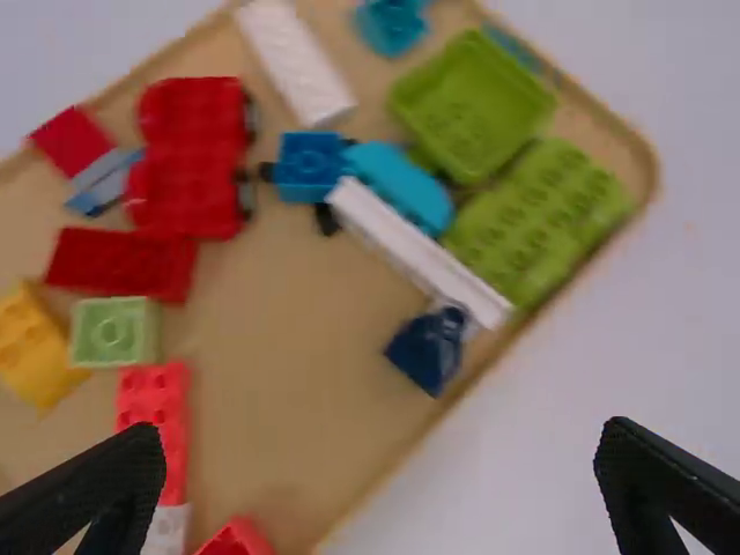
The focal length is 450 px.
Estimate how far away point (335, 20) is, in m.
0.287
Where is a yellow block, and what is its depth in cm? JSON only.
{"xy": [32, 347], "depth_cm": 21.4}
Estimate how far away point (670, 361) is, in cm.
23.7
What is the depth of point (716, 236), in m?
0.255
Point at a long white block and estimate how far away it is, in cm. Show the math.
Position in the image: (412, 244)
Edge pixels: (334, 190), (501, 323)
Apparent span = sqrt((501 - 334)^2 + (323 - 190)^2) = 213 px
Real span ≈ 9.9 cm
Depth = focal length * real span / apparent span = 450 * 9.9 / 213 = 20.9 cm
